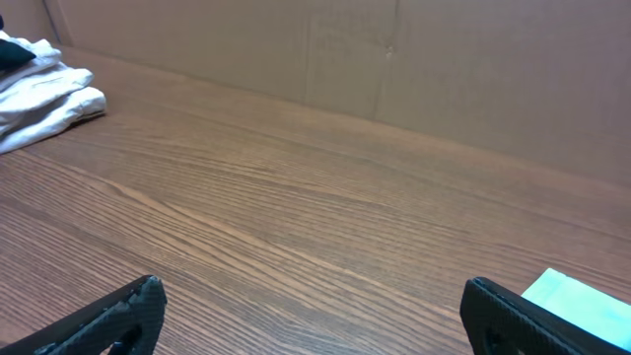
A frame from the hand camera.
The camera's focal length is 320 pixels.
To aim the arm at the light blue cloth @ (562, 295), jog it 24.8 cm to the right and 16.8 cm down.
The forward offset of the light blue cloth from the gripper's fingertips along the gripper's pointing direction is 16.8 cm.
